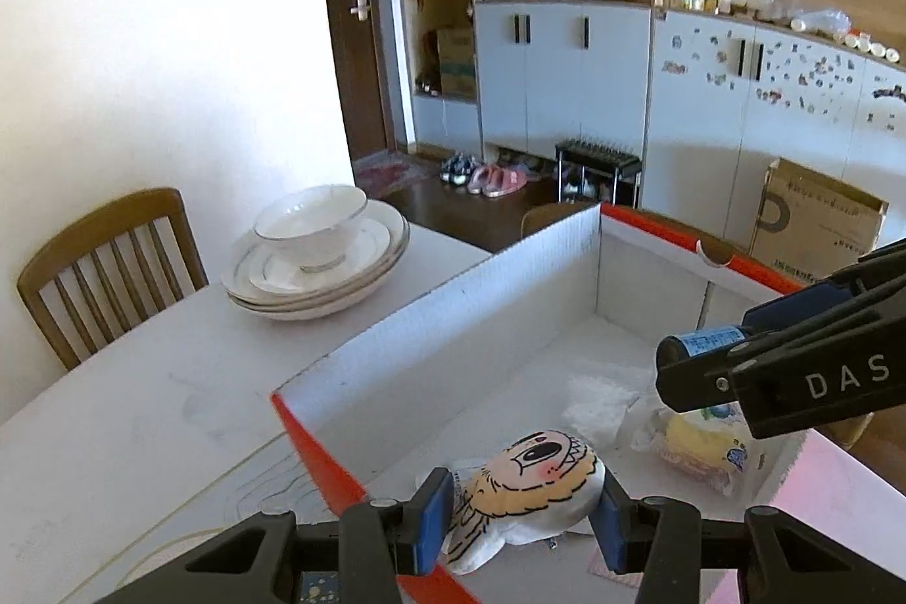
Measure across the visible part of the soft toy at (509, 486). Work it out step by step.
Real size ≈ 2.6 cm
Edges: (494, 456), (537, 542)
Size in pixels = √((537 − 494)² + (542 − 456)²) = 96 px
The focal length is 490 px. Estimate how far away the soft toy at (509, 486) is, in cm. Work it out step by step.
Distance = focal length × real size / size in pixels = 490 × 2.6 / 96 = 13.3 cm
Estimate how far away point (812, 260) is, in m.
1.427
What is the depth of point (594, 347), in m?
0.393
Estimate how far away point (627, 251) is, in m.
0.367
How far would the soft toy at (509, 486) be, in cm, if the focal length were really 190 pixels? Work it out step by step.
Distance = focal length × real size / size in pixels = 190 × 2.6 / 96 = 5.1 cm
